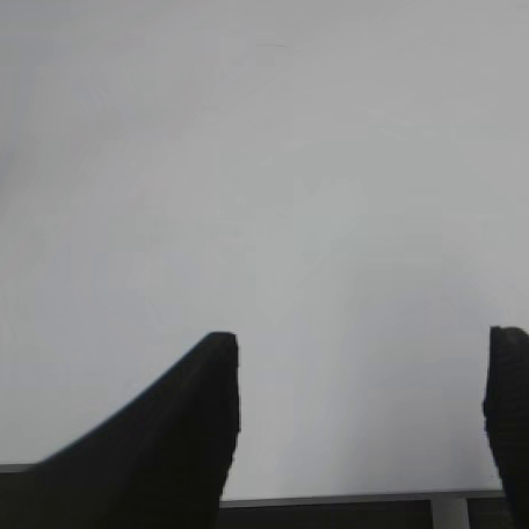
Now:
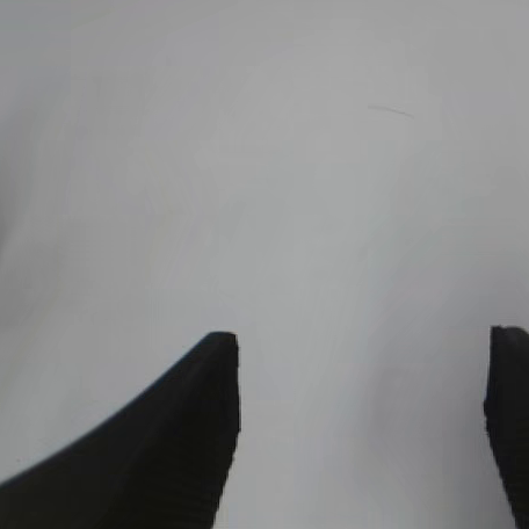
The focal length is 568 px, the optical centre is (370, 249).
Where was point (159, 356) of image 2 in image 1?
[116, 201]
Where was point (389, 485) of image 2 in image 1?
[301, 253]
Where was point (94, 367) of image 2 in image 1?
[64, 212]
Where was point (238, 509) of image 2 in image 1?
[189, 281]
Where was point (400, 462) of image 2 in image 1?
[309, 239]
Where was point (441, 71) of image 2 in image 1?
[317, 19]
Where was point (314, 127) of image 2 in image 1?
[225, 57]
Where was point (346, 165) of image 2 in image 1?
[251, 77]
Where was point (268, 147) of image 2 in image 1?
[190, 71]
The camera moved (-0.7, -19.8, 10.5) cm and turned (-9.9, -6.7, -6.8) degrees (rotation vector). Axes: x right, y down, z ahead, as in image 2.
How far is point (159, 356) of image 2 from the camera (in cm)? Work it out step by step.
Same point in image 1: (116, 201)
Lens distortion: small
Without the rotation = (116, 201) rotated by (9.9, 6.7, 6.8) degrees = (198, 78)
Parallax in y = 78 - 356 = -278 px
Pixels from centre = 78 - 249 = -171 px
Depth = (focal length * move down - pixels from centre * move ahead) / parallax = (568 * (-19.8) - (-171) * 10.5) / (-278) = (-11246.4 - (-1795.5)) / (-278) = -9450.9 / (-278) = 34.0 cm
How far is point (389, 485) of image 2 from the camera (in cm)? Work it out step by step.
Same point in image 1: (301, 253)
Lens distortion: small
Without the rotation = (301, 253) rotated by (9.9, 6.7, 6.8) degrees = (373, 150)
Parallax in y = 150 - 485 = -335 px
Pixels from centre = 150 - 249 = -99 px
Depth = (focal length * move down - pixels from centre * move ahead) / parallax = (568 * (-19.8) - (-99) * 10.5) / (-335) = (-11246.4 - (-1039.5)) / (-335) = -10206.9 / (-335) = 30.5 cm
